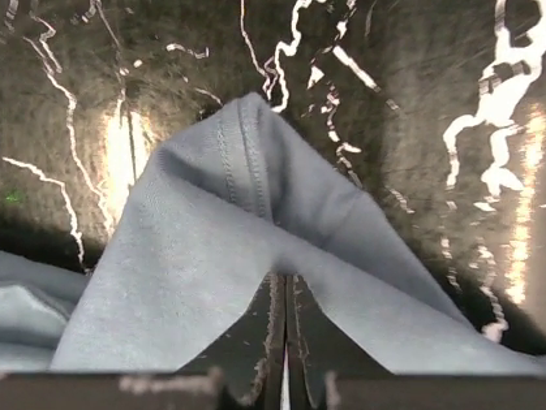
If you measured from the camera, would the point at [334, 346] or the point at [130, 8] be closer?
The point at [334, 346].
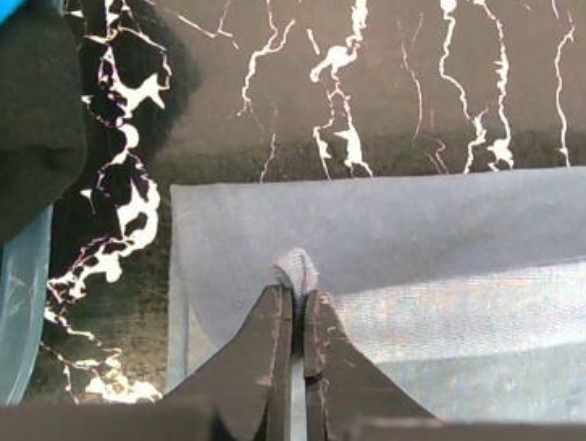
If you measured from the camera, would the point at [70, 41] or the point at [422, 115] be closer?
The point at [70, 41].
